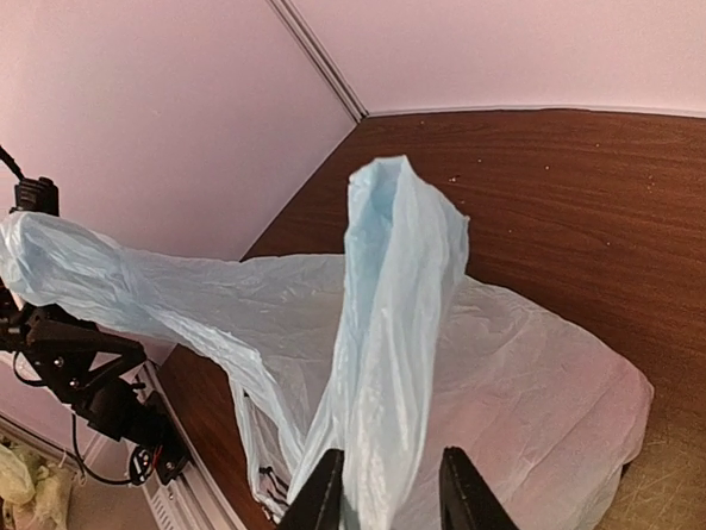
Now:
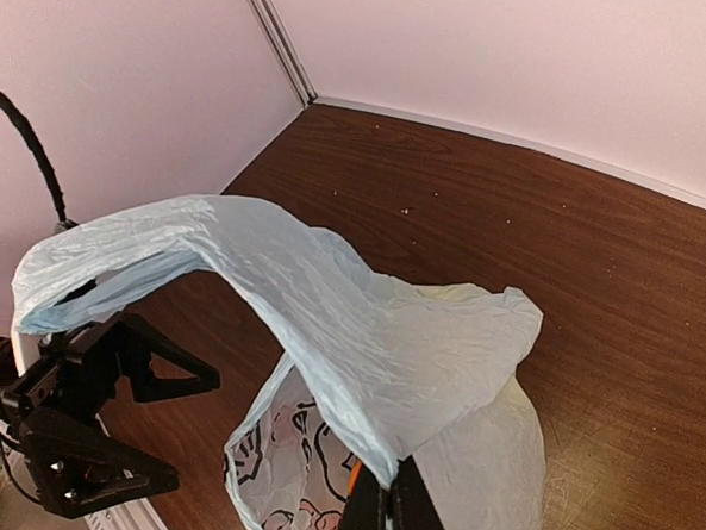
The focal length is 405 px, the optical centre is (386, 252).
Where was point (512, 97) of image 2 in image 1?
[533, 64]
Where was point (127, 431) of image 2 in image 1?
[198, 416]
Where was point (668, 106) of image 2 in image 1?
[667, 28]
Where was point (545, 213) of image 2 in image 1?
[581, 154]
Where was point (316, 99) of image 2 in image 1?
[367, 115]
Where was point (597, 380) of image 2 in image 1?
[654, 284]
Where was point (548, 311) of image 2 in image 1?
[593, 232]
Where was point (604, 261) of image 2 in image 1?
[643, 181]
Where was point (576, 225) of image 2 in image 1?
[612, 157]
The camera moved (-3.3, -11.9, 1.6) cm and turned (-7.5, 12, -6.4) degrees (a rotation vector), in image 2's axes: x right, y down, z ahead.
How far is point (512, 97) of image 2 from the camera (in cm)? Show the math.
Same point in image 1: (533, 64)
Lens distortion: too large to triangulate
Depth ≈ 53.1 cm
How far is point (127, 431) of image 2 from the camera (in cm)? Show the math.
Same point in image 1: (198, 416)
Lens distortion: too large to triangulate
Depth ≈ 46.0 cm
